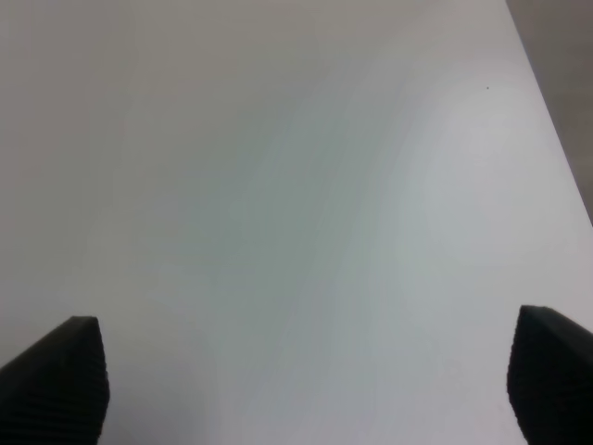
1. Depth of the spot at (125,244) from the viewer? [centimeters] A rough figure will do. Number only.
36
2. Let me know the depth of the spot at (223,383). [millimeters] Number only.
321
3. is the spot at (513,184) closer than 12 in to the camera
no
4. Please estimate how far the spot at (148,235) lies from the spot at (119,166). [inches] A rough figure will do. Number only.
2
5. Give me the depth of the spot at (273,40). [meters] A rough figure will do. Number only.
0.47
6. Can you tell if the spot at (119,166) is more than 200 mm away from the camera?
yes
